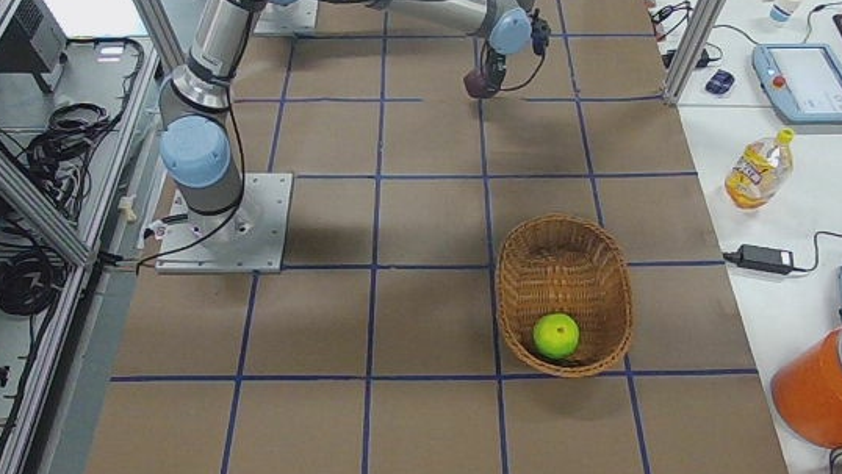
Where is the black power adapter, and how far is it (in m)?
(747, 255), 1.260 m
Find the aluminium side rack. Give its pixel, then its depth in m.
(41, 130), 2.266 m
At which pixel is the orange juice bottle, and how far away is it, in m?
(759, 169), 1.261 m
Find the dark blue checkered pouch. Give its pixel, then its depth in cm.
(720, 82), 152.3 cm
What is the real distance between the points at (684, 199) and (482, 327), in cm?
54.9
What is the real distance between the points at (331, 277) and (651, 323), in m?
0.64
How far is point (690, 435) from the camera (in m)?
1.00
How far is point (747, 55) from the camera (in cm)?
160.6
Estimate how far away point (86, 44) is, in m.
2.53
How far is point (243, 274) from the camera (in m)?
1.18
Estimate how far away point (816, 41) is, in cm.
161.9
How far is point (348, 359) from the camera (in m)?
1.08
